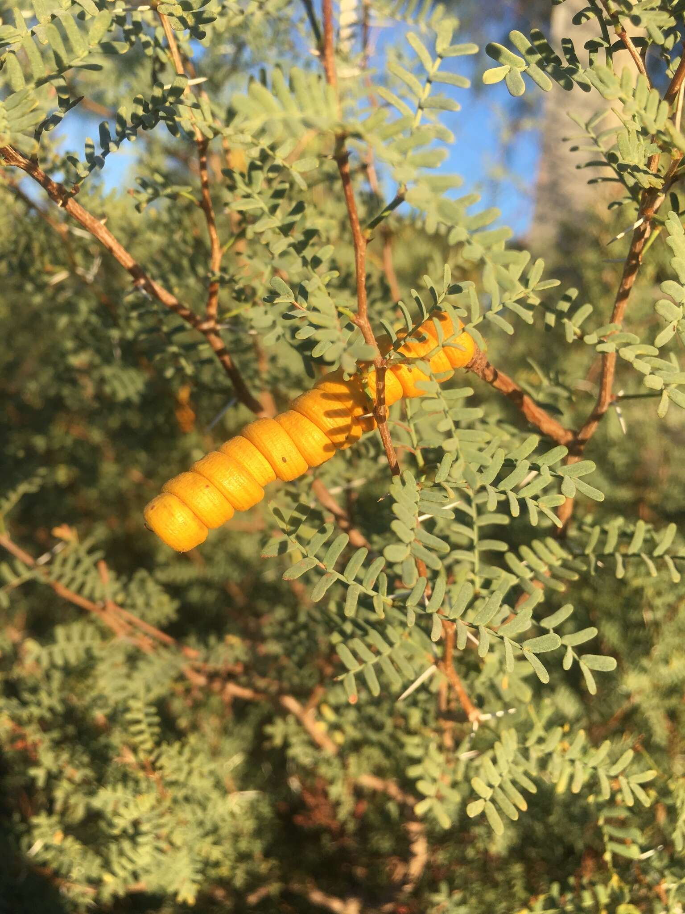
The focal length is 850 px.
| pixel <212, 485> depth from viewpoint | 3.4 inches |
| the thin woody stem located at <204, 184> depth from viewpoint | 4.1 inches |
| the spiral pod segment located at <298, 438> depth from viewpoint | 3.4 inches |
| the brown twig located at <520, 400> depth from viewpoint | 4.1 inches |
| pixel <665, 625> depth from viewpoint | 5.6 inches |
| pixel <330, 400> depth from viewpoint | 3.4 inches |
